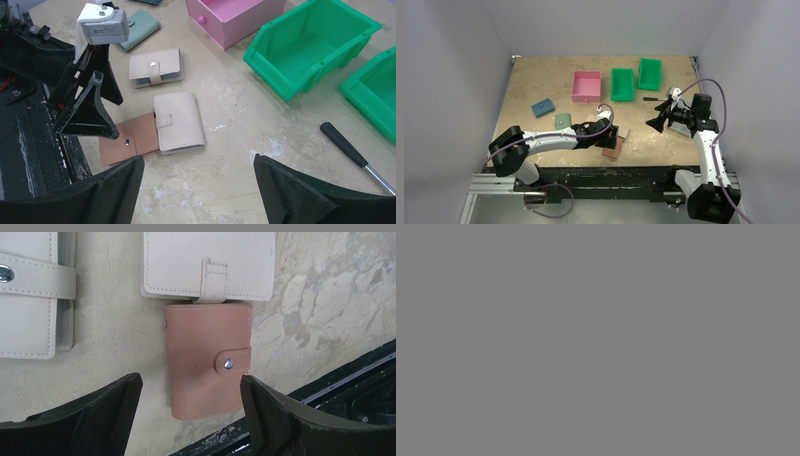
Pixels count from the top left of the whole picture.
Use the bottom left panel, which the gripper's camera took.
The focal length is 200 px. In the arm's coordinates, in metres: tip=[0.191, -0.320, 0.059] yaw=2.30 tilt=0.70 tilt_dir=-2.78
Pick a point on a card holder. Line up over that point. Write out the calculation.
Card holder: at (205, 358)
Where the gripper would land: (183, 368)
Offset right in the image ≈ 0.019 m
Offset up in the image ≈ 0.007 m
Image right, in the arm's axes = (cos(yaw), sin(yaw)) = (cos(2.30), sin(2.30)) = (-0.666, 0.746)
Image up, in the arm's axes = (-sin(yaw), cos(yaw)) = (-0.746, -0.666)
Move = offset right × image right + offset up × image up = 0.019 × (-0.666, 0.746) + 0.007 × (-0.746, -0.666) = (-0.018, 0.010) m
New position = tip + move = (0.191, -0.320) + (-0.018, 0.010) = (0.173, -0.310) m
Distance to move = √((-0.018)² + 0.010²) = 0.021 m
Lined up before moving (within 0.02 m)? 0.021 ≥ 0.02, so no
